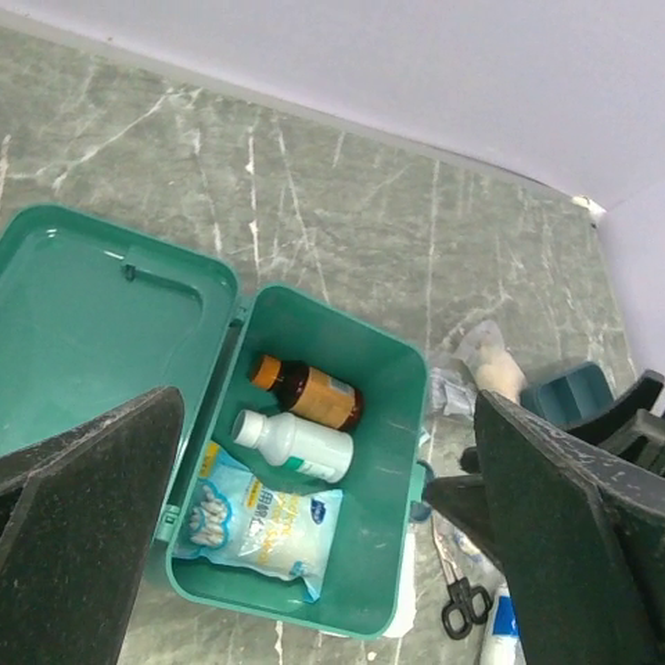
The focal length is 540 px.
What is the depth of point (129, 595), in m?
0.116
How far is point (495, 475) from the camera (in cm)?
12.9
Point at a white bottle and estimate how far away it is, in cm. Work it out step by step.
Position in the image: (298, 444)
Edge pixels: (234, 423), (350, 462)
Apparent span = √((350 - 234)² + (462 - 423)²) = 122 px
Real span ≈ 10.4 cm
Distance from the camera = focal length · real span / apparent span = 540 · 10.4 / 122 = 46.0 cm
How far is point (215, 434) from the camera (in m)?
0.457
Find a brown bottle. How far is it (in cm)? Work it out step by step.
Position in the image: (304, 391)
Edge pixels: (255, 366), (359, 418)
Apparent span = √((359 - 255)² + (418 - 366)²) = 116 px
Real span ≈ 10.5 cm
Distance from the camera = focal length · real span / apparent span = 540 · 10.5 / 116 = 48.9 cm
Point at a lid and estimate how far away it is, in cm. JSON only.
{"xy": [86, 312], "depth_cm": 36.7}
